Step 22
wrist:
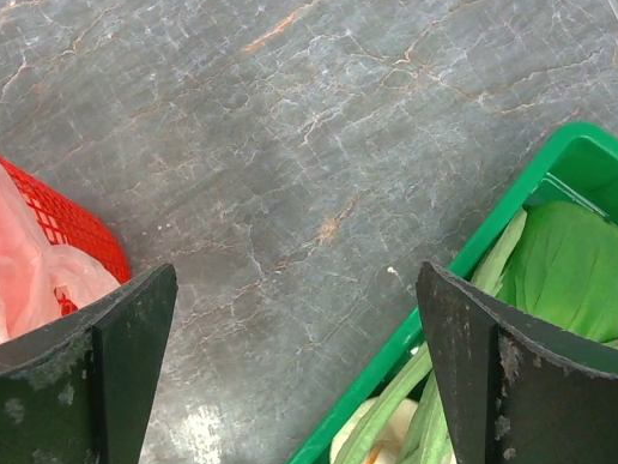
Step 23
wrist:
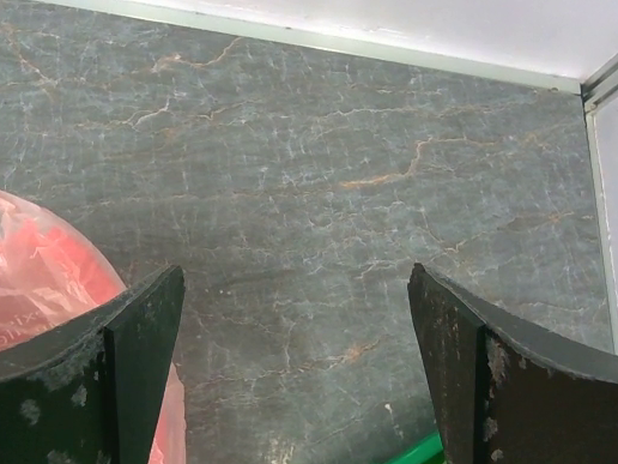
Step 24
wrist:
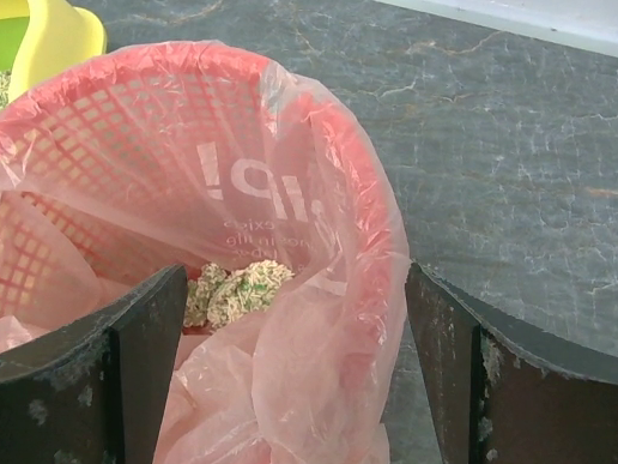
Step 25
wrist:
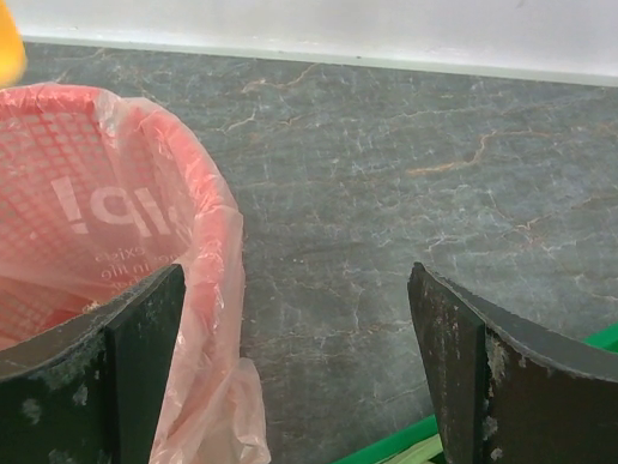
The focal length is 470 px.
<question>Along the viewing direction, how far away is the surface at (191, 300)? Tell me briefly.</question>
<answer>Depth: 0.205 m.</answer>
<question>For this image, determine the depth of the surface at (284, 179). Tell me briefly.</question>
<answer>0.521 m or so.</answer>
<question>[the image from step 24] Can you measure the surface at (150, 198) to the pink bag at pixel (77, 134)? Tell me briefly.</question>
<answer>Roughly 0.070 m.</answer>
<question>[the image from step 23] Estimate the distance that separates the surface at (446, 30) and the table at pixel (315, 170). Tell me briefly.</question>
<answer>Roughly 0.234 m.</answer>
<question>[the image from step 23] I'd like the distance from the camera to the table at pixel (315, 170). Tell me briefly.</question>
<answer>The table at pixel (315, 170) sits about 0.485 m away.</answer>
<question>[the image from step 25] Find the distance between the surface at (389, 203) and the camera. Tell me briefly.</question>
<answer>It's 0.500 m away.</answer>
